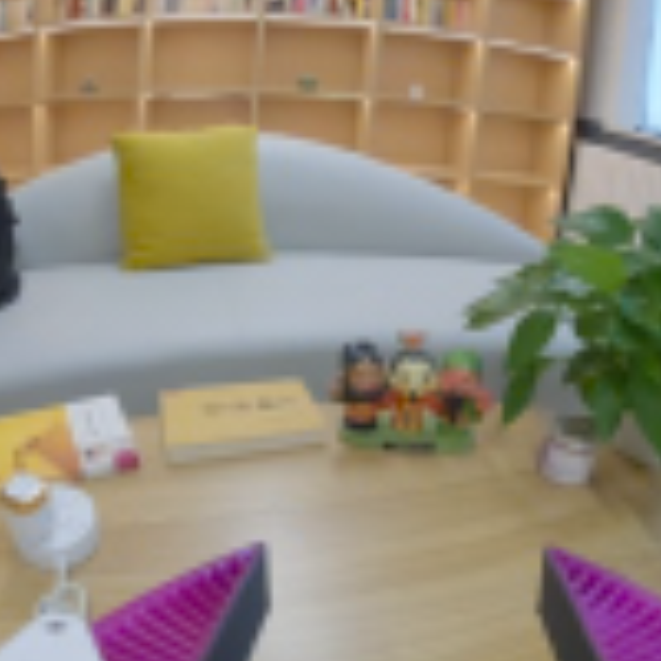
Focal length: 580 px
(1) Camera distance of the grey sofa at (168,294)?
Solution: Roughly 127.2 centimeters from the viewpoint.
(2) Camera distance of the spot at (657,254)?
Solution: Roughly 58.0 centimeters from the viewpoint.
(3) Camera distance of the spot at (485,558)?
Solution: Roughly 53.9 centimeters from the viewpoint.
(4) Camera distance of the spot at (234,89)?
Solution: Roughly 267.0 centimeters from the viewpoint.
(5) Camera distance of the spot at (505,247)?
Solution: Roughly 168.2 centimeters from the viewpoint.
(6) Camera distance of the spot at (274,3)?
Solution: Roughly 254.5 centimeters from the viewpoint.
